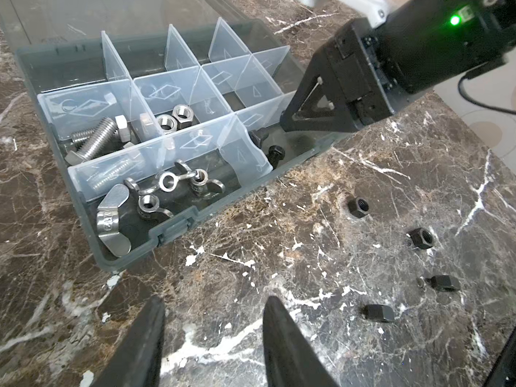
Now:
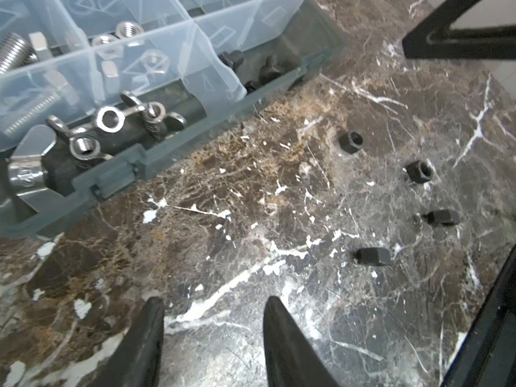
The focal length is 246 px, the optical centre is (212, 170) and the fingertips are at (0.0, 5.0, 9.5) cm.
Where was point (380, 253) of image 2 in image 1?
[384, 310]
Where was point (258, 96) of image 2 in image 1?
[280, 170]
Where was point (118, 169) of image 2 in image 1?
[179, 224]
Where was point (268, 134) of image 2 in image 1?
[287, 197]
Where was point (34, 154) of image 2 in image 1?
[113, 205]
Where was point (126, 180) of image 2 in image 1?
[182, 231]
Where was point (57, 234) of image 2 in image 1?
[124, 269]
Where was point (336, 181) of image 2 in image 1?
[345, 242]
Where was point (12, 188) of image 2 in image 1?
[97, 231]
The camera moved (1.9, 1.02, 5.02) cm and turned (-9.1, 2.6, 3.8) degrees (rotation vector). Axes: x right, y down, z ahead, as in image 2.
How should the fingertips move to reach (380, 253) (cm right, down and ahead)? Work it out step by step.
Match in image 1: (384, 310)
Lens distortion: small
Corrected for the turn = (384, 310) rotated by (9.1, -2.6, -3.8) degrees = (364, 249)
Parallax in x = 364 - 380 = -16 px
Pixels from centre = 364 - 212 = 152 px
Depth = (focal length * move right - pixels from centre * move ahead) / parallax = (246 * 1.9 - 152 * 5.02) / (-16) = (467.4 - 763.04) / (-16) = -295.64 / (-16) = 18.5 cm
Right of the camera ~ 12.6 cm
Down from the camera ~ 5.8 cm
Offset = (right, down, depth) - fingertips = (12.6, 5.8, 18.5) - (0.0, 5.0, 9.5) = (12.6, 0.8, 9.0) cm
Is that point where the fingertips would close? no
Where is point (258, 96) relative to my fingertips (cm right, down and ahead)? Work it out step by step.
Match in image 1: (280, 170)
Lens distortion: small, but non-square pixels can throw off triangulation
Depth ~ 17.7 cm
Right of the camera ~ 3.3 cm
Down from the camera ~ -5.0 cm
Offset = (right, down, depth) - fingertips = (3.3, -5.0, 17.7) - (0.0, 5.0, 9.5) = (3.3, -10.0, 8.2) cm
Is that point where the fingertips would close? no
